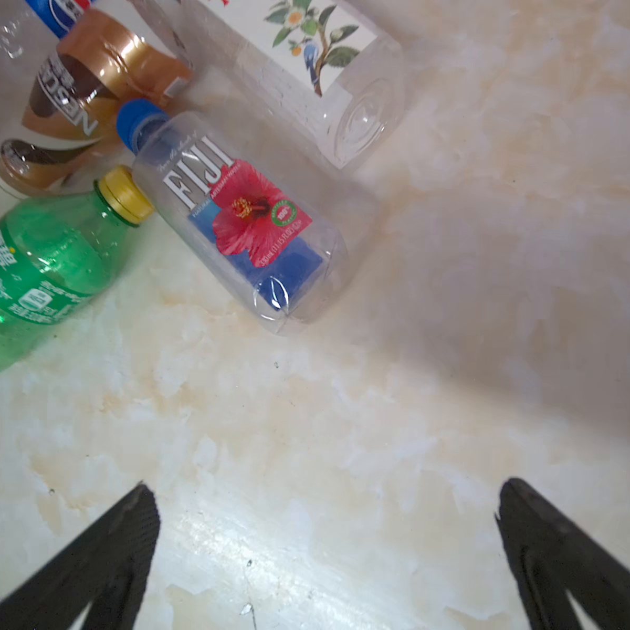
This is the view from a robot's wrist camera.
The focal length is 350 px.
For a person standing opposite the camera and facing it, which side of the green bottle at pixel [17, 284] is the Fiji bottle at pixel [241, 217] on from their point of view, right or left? Left.
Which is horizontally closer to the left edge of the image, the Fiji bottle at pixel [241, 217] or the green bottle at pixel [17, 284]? The green bottle.
